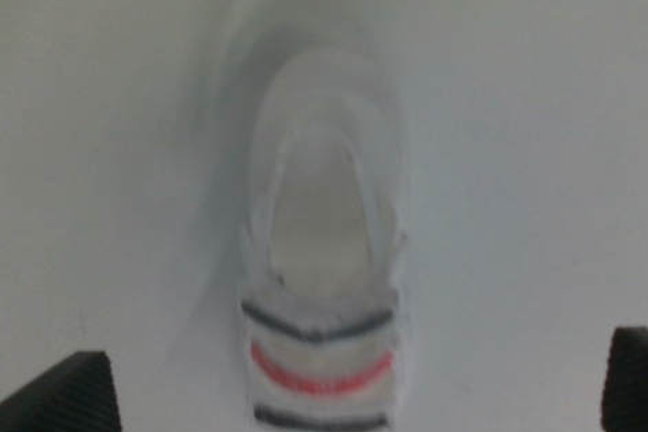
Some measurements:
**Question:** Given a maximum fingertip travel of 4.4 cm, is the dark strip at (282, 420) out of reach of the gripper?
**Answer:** yes

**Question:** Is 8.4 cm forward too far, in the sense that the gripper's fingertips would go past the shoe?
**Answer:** yes

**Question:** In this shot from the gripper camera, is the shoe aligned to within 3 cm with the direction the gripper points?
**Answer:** yes

